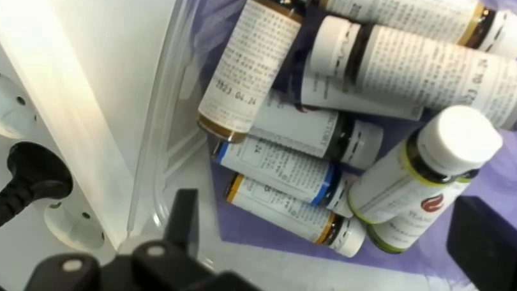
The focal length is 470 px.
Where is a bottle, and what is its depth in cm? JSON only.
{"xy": [269, 24], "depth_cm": 17.7}
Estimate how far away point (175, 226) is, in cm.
13.0
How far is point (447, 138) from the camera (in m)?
0.155
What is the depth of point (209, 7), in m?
0.213
